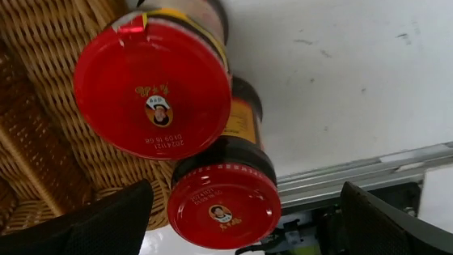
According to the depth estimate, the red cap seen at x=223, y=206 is 17.7 centimeters from the camera.
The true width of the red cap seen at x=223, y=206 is 6.3 centimeters.
